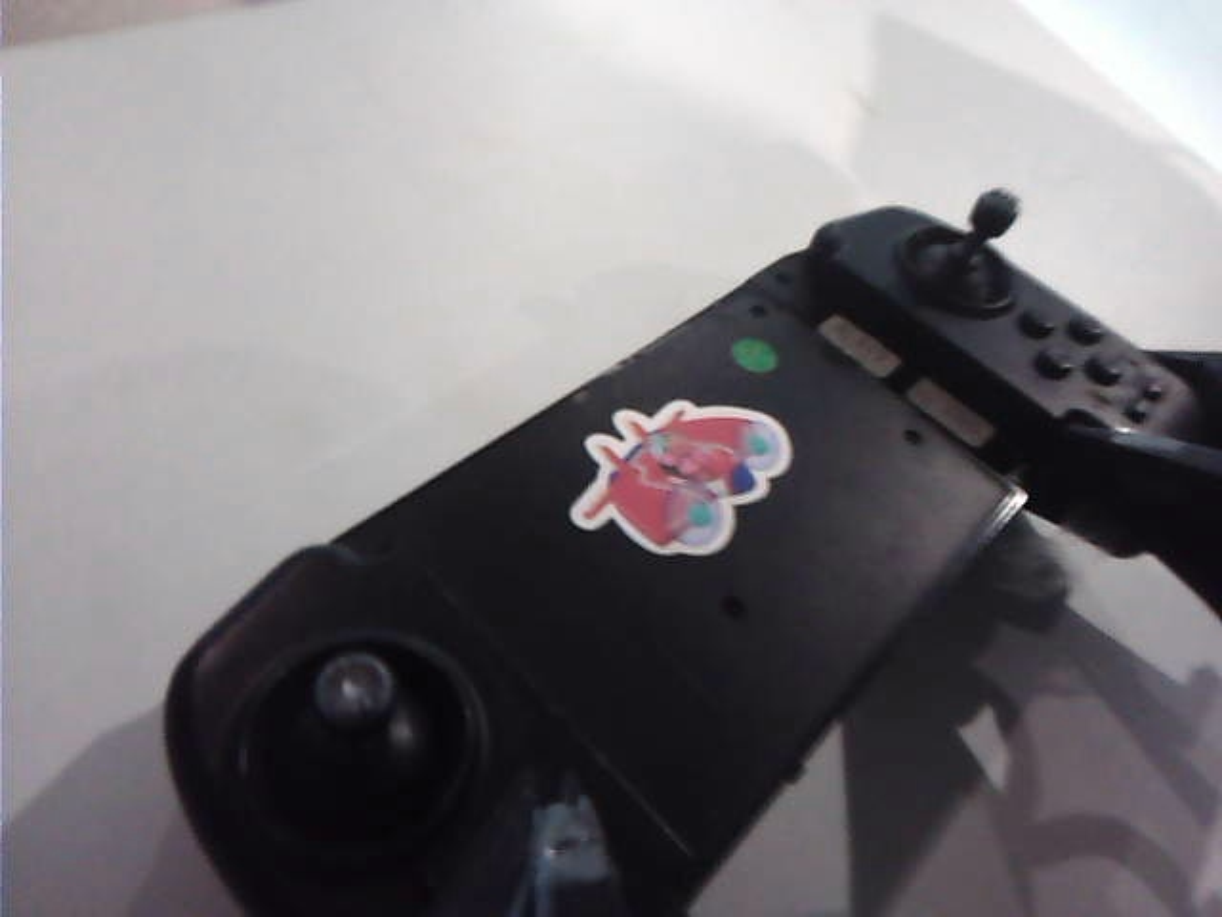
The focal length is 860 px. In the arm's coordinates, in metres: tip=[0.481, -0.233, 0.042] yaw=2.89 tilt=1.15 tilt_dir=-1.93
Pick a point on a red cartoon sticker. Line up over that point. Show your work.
Red cartoon sticker: at (676, 472)
Where the gripper would land: (480, 905)
Gap right in the picture ≈ 0.026 m
Gap up in the picture ≈ 0.071 m
Picture right, in the arm's axes = (cos(yaw), sin(yaw)) = (cos(2.89), sin(2.89)) = (-0.969, 0.249)
Picture up, in the arm's axes = (-sin(yaw), cos(yaw)) = (-0.249, -0.969)
Move = gap right × picture right + gap up × picture up = 0.026 × (-0.969, 0.249) + 0.071 × (-0.249, -0.969) = (-0.043, -0.062) m
New position = tip + move = (0.481, -0.233) + (-0.043, -0.062) = (0.438, -0.295) m
Distance to move = √((-0.043)² + (-0.062)²) = 0.075 m
Lined up before moving (within 0.02 m)? 0.075 ≥ 0.02, so no
